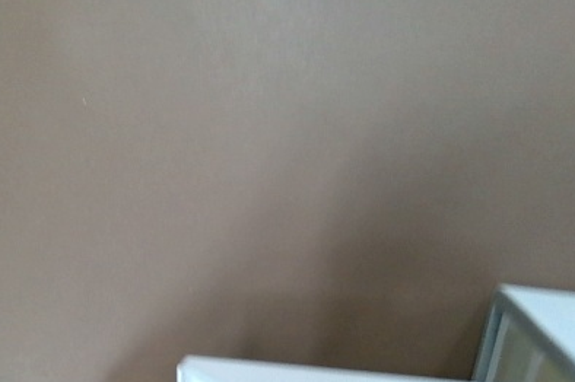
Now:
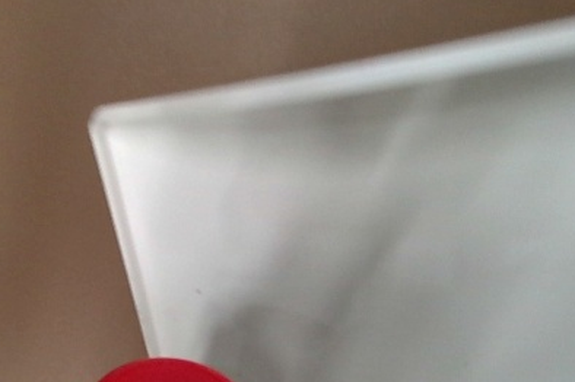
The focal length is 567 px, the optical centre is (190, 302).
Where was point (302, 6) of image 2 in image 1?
[276, 244]
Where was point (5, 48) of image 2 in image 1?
[66, 212]
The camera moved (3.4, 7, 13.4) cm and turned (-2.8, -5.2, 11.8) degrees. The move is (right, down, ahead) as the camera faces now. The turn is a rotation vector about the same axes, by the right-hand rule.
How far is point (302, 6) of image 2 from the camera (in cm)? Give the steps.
Same point in image 1: (276, 244)
Lens distortion: small
Without the rotation = (276, 244) rotated by (2.8, 5.2, -11.8) degrees = (313, 193)
Disparity in y = 193 - 6 = 187 px
Pixels from centre = 193 - 302 = -109 px
Depth = (focal length × move down - pixels from centre × move ahead) / disparity = (567 × 7 - (-109) × 13.4) / 187 = (3969 - (-1460.6)) / 187 = 5429.6 / 187 = 29.0 cm
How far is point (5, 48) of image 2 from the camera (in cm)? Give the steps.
Same point in image 1: (66, 212)
Lens distortion: small
Without the rotation = (66, 212) rotated by (2.8, 5.2, -11.8) degrees = (100, 207)
Disparity in y = 207 - 48 = 159 px
Pixels from centre = 207 - 302 = -95 px
Depth = (focal length × move down - pixels from centre × move ahead) / disparity = (567 × 7 - (-95) × 13.4) / 159 = (3969 - (-1273)) / 159 = 5242 / 159 = 33.0 cm
